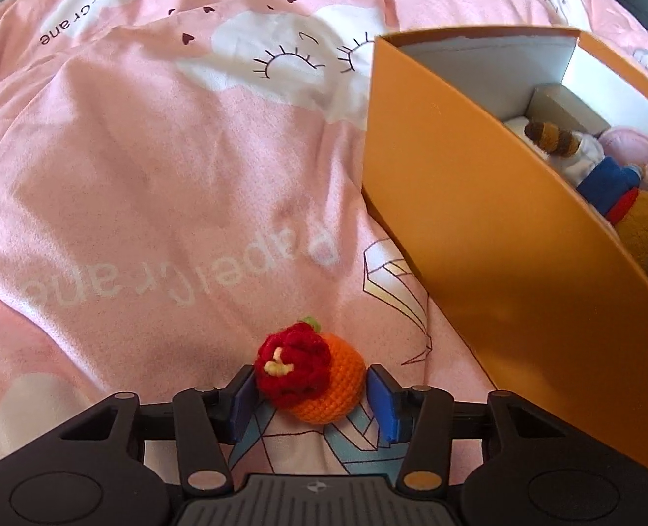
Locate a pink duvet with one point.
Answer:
[143,179]

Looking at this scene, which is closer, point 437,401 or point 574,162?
point 437,401

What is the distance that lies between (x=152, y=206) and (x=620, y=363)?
21.7cm

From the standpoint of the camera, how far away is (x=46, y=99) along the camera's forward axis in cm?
18.2

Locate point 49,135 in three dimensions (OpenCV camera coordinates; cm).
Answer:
(-15.9, -7.8, 16.1)

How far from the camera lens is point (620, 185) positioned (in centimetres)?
15.2

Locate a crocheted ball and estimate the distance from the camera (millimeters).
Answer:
(315, 383), 131 millimeters

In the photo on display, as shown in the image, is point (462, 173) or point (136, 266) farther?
point (136, 266)

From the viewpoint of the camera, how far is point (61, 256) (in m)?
0.131

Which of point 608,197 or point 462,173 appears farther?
point 608,197

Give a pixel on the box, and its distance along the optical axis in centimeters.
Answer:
(487,234), 13.3 centimeters

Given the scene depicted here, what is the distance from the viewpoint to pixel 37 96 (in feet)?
0.616

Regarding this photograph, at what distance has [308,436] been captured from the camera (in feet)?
0.495

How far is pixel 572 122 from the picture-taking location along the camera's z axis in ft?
0.691

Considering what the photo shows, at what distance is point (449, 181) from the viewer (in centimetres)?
14.1

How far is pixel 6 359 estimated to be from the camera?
0.103m

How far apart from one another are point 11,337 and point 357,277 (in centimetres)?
17.2

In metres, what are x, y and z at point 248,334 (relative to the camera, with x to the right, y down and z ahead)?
(-0.036, 0.034, 0.171)

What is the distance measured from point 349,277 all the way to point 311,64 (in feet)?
0.614

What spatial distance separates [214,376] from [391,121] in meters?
0.140
